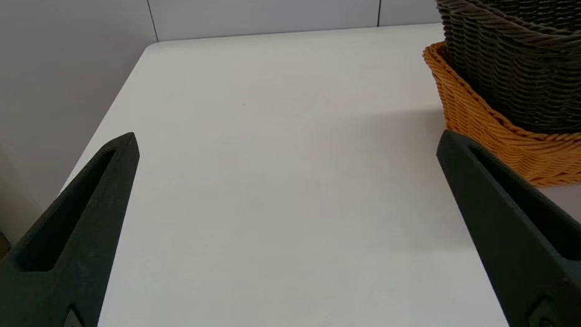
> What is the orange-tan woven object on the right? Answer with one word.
Basket
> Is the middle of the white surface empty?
Yes, there is nothing on the middle of it.
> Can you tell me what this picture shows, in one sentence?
A gripper's two dark jaws reach over a mostly bare white table, with a dark woven basket and an orange-tan one together at the right edge.
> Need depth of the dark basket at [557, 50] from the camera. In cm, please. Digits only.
28.7
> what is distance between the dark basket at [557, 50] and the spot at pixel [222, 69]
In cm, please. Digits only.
43.6
